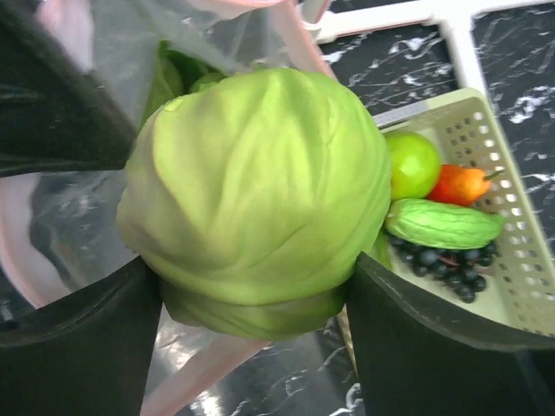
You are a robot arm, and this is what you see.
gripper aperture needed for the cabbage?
0.079 m
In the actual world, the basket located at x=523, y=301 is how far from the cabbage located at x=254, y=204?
0.437 m
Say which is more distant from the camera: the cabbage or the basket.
the basket
